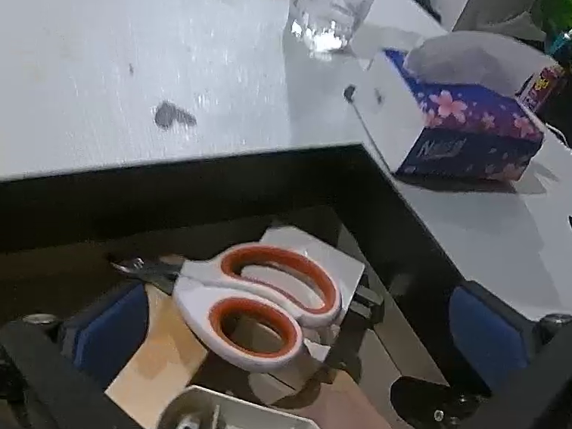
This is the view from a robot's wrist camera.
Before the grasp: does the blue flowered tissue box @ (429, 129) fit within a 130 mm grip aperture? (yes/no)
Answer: Yes.
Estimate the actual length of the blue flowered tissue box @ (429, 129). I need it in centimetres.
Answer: About 14.1 cm.
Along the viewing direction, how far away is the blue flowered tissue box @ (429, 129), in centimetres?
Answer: About 34.9 cm.
